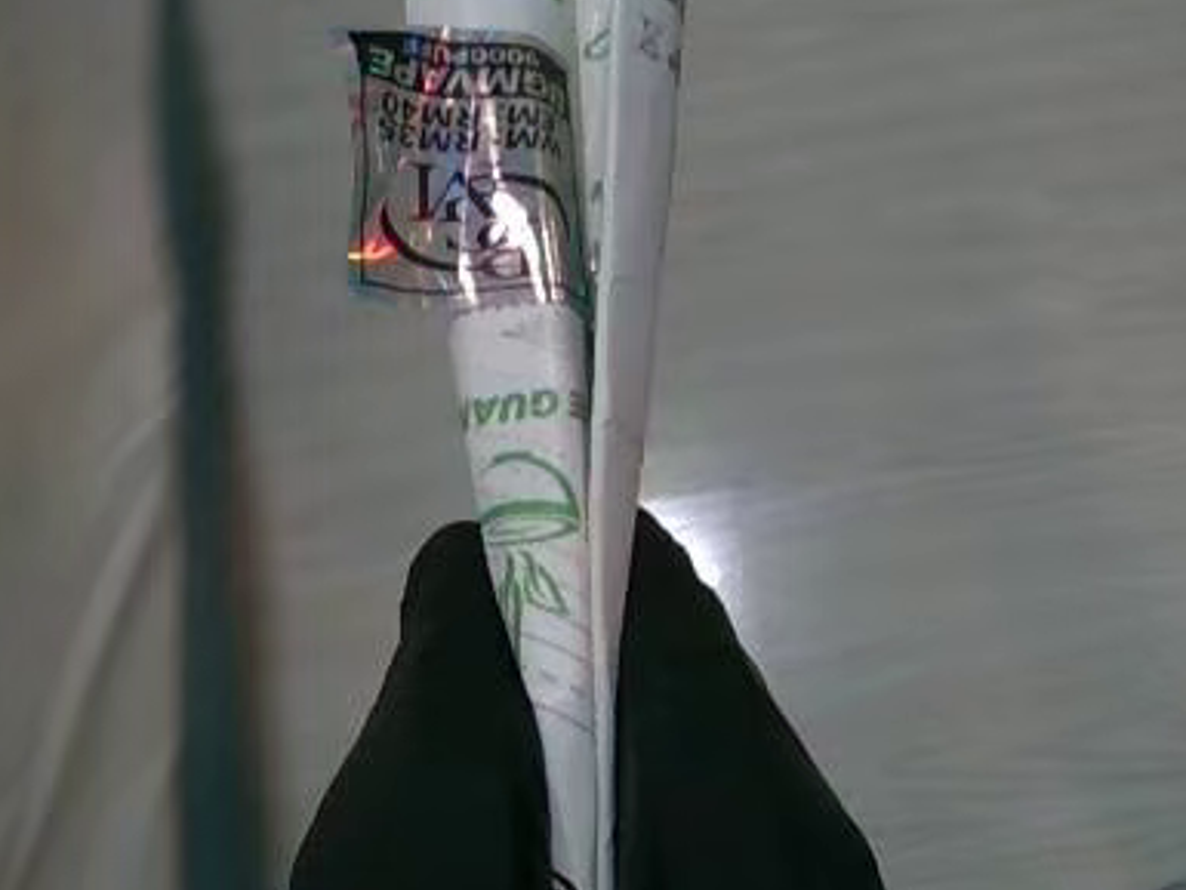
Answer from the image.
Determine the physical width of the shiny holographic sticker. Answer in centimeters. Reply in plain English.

About 1.6 cm, judging by the image.

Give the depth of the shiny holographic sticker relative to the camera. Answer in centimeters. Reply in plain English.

About 9.2 cm.

